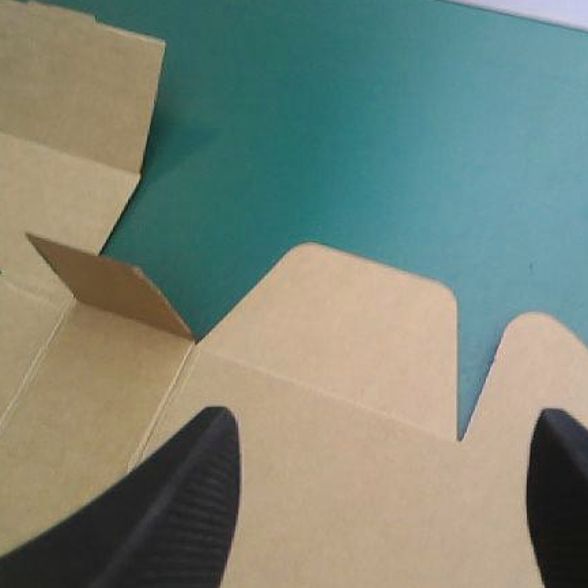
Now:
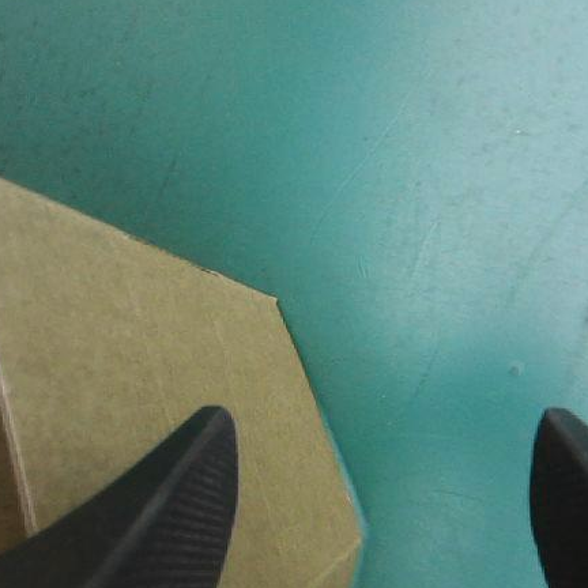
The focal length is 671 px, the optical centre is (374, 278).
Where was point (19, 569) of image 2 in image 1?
on the gripper
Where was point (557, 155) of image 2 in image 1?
[506, 380]
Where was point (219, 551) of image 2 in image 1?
on the gripper
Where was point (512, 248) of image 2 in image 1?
[477, 439]
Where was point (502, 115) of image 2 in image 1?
[472, 351]
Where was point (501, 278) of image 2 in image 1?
[470, 460]
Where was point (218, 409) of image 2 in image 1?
on the gripper
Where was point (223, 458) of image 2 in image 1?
on the gripper
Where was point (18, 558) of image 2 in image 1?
on the gripper
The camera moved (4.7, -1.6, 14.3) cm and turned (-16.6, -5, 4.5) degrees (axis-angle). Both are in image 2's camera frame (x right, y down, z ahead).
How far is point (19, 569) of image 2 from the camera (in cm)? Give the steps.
In image 1: it moves with the camera, so can't triangulate
Estimated depth ≈ 7.1 cm
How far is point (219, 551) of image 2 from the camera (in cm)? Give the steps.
In image 1: it moves with the camera, so can't triangulate
Estimated depth ≈ 11.2 cm
